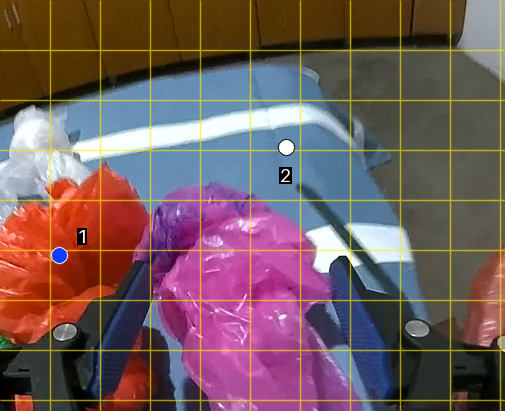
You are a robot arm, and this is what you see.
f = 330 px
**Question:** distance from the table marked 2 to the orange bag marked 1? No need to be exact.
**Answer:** Roughly 164 mm.

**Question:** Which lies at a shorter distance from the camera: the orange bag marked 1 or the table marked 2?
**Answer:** The orange bag is in front.

